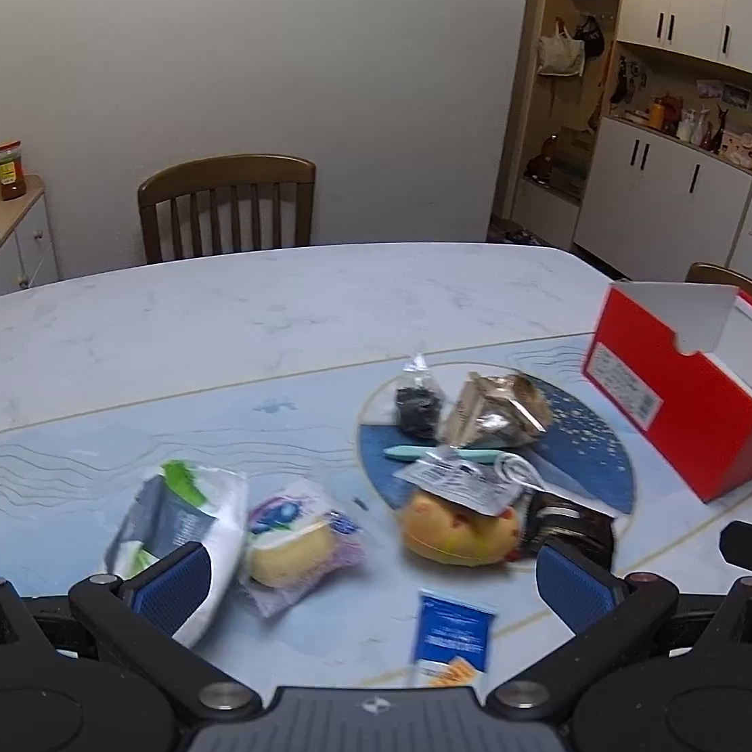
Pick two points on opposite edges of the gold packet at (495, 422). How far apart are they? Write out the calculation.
Real size: about 6.1 cm
Edges: (495, 375), (495, 449)
Size in pixels = 449 - 375 = 74 px
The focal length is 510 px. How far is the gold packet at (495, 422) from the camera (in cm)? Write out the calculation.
Depth = focal length * real size / size in pixels = 510 * 6.1 / 74 = 42.0 cm
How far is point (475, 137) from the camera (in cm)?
130.4
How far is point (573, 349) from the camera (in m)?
0.560
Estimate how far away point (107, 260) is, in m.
1.143
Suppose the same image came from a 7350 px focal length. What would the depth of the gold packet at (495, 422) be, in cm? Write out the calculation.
Depth = focal length * real size / size in pixels = 7350 * 6.1 / 74 = 605.9 cm
